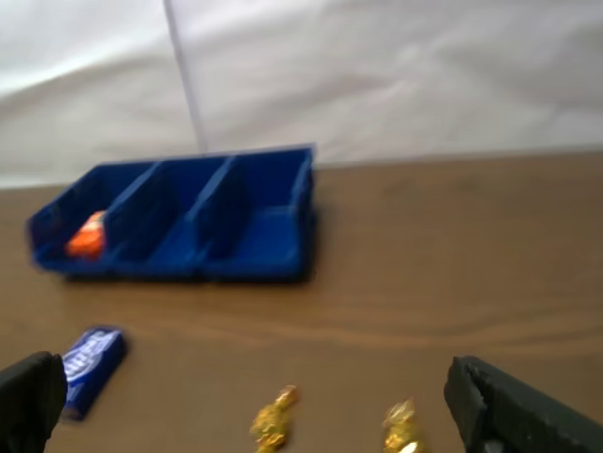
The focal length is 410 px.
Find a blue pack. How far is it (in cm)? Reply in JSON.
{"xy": [93, 357], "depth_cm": 32.0}
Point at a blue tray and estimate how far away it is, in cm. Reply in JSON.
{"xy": [207, 218], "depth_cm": 39.3}
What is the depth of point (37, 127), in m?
0.677
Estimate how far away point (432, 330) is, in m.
0.318
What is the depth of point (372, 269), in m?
0.390
